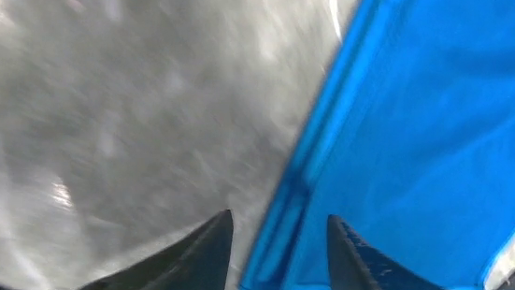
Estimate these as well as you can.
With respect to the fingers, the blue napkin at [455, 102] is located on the right.
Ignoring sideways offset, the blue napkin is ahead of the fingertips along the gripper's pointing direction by 78 mm.
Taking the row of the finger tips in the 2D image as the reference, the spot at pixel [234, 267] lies below it.
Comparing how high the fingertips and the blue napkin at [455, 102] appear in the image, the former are lower.
